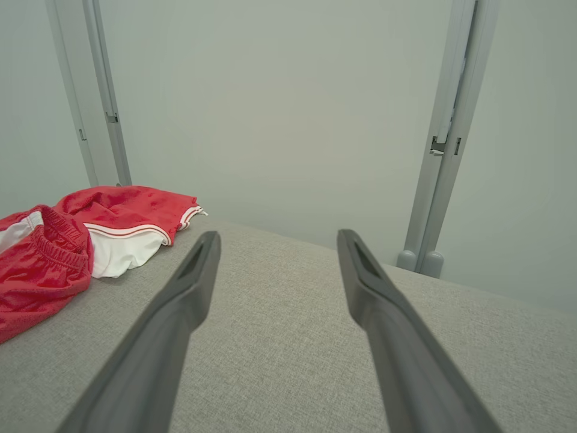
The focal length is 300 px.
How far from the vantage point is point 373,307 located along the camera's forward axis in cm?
7.9

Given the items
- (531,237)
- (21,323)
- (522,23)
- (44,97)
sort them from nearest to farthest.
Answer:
(21,323)
(522,23)
(531,237)
(44,97)

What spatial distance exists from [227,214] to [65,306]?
1.951ft

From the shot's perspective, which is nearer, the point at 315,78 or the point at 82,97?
the point at 315,78

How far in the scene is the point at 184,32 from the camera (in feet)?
2.384

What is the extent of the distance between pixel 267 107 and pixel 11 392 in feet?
2.175

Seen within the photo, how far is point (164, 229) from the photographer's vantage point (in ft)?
1.443

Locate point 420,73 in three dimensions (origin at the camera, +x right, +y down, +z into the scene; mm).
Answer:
(246, -266, 561)

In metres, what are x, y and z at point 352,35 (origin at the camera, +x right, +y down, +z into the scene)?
(0.126, -0.356, 0.582)

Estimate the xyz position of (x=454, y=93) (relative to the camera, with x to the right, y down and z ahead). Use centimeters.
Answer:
(30.4, -22.5, 55.5)

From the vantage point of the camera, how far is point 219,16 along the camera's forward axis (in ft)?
2.216

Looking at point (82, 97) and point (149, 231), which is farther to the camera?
point (82, 97)

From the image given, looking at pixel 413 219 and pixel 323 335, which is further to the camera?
pixel 413 219

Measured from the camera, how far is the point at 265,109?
714mm

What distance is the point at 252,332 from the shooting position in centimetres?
28.0

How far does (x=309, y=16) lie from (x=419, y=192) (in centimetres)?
42.9

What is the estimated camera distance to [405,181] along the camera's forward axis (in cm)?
64.1

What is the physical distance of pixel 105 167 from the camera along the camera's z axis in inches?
38.21

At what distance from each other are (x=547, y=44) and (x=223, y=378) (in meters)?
0.671

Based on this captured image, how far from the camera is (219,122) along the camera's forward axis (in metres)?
0.781

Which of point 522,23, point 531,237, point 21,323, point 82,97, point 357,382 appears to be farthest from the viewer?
point 82,97

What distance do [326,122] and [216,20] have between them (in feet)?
1.188

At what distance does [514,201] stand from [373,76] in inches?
14.22
